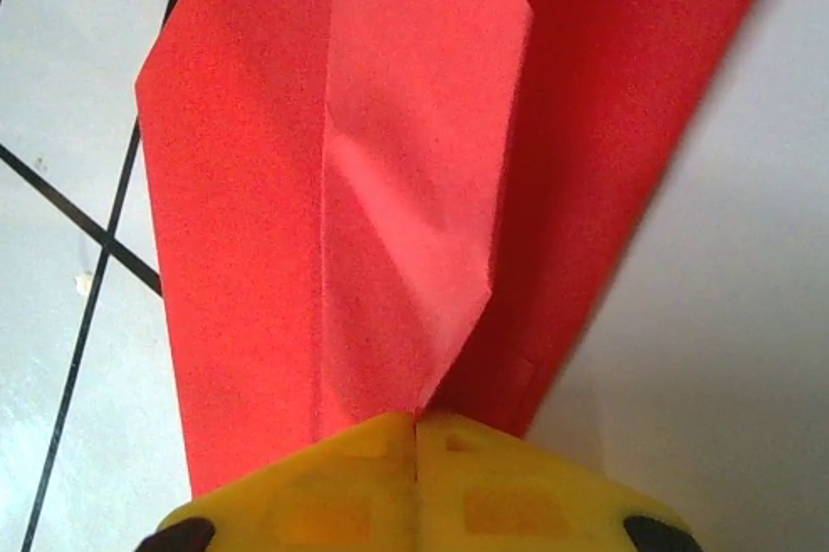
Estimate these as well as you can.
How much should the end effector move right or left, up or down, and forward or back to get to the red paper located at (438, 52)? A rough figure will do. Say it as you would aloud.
Right three millimetres, up forty-nine millimetres, forward twenty-six millimetres.
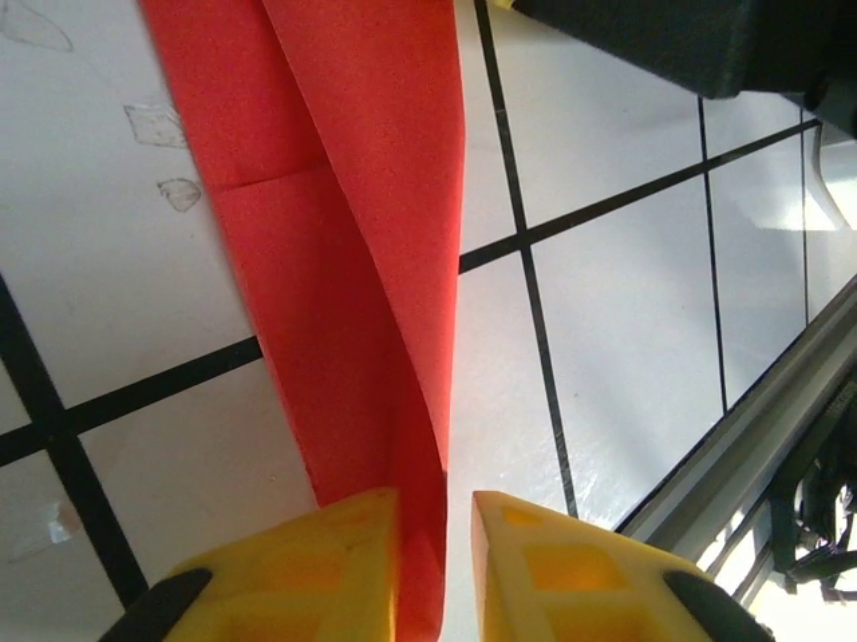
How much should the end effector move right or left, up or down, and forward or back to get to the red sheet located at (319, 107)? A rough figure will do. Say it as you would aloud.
Left nineteen millimetres, up sixty-six millimetres, forward twenty-two millimetres.
